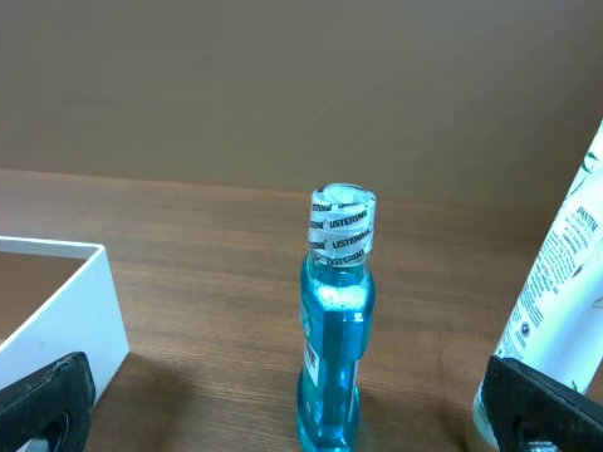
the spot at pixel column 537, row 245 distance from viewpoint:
51 cm
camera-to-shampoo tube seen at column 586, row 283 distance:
18 cm
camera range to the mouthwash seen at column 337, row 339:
20 cm
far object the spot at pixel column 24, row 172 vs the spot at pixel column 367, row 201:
The spot at pixel column 24, row 172
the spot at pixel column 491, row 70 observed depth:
51 cm
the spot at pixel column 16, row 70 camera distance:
59 cm
